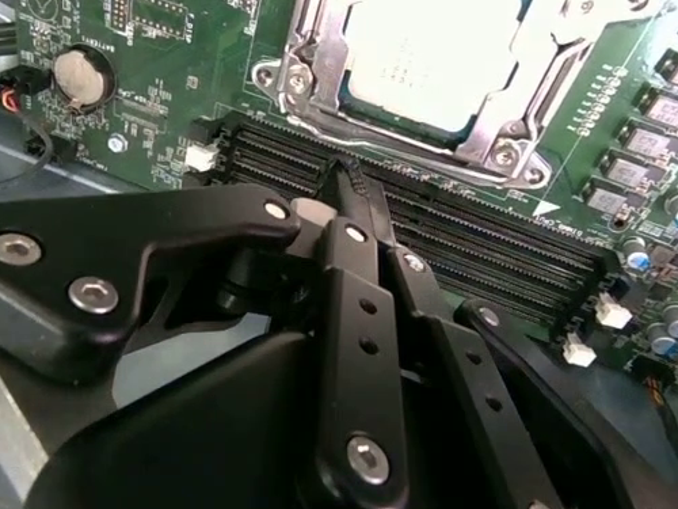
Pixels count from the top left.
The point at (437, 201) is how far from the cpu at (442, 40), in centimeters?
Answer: 5.7 cm
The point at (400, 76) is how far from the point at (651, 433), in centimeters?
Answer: 15.3 cm
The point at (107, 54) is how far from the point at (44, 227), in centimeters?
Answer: 13.5 cm
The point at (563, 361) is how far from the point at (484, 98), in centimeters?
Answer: 11.0 cm
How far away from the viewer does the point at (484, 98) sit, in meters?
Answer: 0.161 m
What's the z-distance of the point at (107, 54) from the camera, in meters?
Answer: 0.187 m
